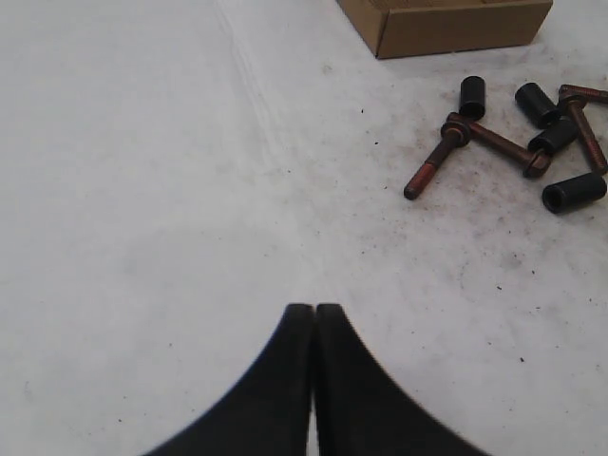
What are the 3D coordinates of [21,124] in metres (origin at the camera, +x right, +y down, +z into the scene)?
(-0.174, -0.051, 0.291)

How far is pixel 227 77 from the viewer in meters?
0.344

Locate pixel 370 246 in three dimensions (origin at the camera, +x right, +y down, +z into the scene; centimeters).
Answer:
(3.6, 2.1, 25.2)

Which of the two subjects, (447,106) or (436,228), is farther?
(447,106)

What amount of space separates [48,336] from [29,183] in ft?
0.320

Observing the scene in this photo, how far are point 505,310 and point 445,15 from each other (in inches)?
9.45

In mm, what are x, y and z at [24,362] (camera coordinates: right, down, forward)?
(-116, 64, 196)

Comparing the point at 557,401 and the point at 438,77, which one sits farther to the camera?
the point at 438,77

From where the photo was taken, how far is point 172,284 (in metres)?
0.225

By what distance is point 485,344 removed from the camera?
8.64 inches

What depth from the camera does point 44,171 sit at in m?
0.267

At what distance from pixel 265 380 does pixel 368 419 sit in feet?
0.064

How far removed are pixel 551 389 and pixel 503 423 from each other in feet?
0.098

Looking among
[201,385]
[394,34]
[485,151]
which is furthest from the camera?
[394,34]

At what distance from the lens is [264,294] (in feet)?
0.743

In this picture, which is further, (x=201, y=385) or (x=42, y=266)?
(x=42, y=266)

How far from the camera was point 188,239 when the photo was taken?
0.799ft

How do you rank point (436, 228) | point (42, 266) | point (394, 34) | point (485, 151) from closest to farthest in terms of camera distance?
point (42, 266)
point (436, 228)
point (485, 151)
point (394, 34)

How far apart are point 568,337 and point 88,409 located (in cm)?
21.5

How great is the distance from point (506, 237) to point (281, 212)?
0.127 m

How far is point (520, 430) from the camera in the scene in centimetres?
19.5

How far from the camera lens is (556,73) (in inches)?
15.36

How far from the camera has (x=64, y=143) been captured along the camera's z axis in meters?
0.283
